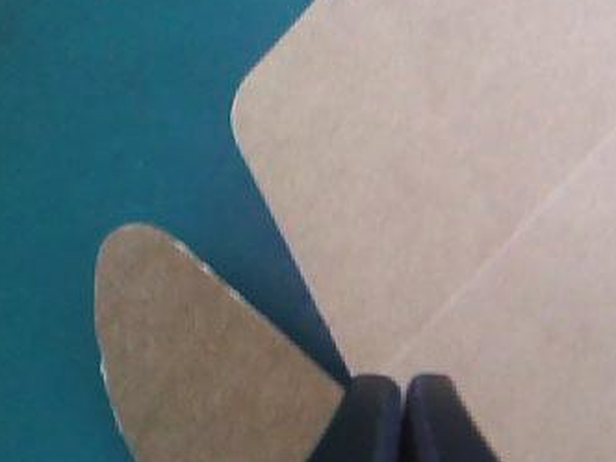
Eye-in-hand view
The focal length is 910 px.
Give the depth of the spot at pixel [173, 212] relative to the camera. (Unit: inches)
14.2 inches
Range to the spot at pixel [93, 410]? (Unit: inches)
13.9 inches
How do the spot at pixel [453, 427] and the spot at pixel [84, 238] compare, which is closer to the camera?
the spot at pixel [453, 427]
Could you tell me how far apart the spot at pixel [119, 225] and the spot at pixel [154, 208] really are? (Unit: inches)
0.6 inches
